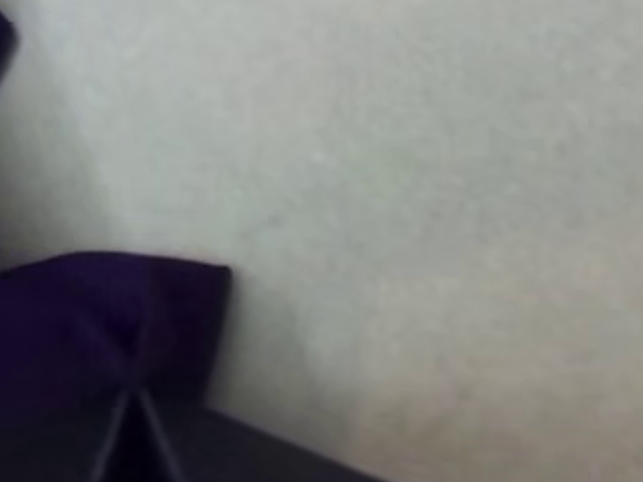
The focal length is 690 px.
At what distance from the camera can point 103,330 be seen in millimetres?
116

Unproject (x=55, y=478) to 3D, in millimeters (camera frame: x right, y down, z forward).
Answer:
(-24, 23, 58)

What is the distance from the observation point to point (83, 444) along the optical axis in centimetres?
7.1

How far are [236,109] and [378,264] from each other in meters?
0.04

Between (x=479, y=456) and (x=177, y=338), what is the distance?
0.207ft

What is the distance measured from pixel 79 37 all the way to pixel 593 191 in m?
0.11

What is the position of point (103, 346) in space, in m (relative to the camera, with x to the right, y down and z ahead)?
(-0.038, 0.019, 0.115)

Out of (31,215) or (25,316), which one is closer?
(25,316)

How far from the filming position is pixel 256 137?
135mm

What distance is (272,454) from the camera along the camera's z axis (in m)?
0.07

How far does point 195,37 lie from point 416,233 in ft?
0.20

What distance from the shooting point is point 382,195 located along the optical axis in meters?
0.13

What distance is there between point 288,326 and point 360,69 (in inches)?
2.06

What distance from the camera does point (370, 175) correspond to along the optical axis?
13.3 centimetres

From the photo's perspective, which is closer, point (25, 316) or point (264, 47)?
point (25, 316)

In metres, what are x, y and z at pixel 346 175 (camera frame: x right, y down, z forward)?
(0.005, -0.012, 0.134)

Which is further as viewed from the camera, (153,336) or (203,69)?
(203,69)

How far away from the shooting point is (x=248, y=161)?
0.14 m

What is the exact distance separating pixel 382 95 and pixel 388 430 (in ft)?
0.21

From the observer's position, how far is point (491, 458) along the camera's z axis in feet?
0.42

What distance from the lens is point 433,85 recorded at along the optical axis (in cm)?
13.4
